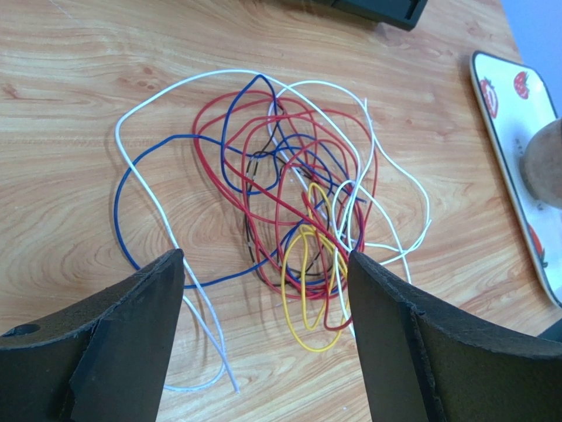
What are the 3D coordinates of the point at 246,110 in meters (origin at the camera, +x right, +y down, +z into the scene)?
(-0.026, -0.073, 0.278)

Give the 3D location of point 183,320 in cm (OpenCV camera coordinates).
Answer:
(-5.5, 6.1, 20.9)

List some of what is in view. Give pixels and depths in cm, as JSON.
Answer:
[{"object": "strawberry-print plate", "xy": [507, 106], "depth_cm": 57.1}]

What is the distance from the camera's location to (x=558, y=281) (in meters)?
0.507

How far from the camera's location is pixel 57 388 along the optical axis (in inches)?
2.29

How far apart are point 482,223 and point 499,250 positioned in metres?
0.039

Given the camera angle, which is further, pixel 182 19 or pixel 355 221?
pixel 355 221

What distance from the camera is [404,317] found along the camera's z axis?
0.291ft

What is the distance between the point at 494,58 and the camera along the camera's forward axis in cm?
55.7

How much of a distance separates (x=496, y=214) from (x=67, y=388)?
50.0 cm

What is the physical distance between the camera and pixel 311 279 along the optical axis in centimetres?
27.0

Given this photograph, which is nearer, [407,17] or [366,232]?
[366,232]

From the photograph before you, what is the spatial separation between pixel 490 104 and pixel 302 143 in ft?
1.214

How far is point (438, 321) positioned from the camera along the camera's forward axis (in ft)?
0.268

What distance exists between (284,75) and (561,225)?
1.646ft

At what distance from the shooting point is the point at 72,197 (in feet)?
0.632

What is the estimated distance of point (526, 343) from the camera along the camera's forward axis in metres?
0.066

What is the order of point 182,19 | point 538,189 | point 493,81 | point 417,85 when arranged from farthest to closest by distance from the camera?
point 493,81 > point 538,189 > point 417,85 > point 182,19
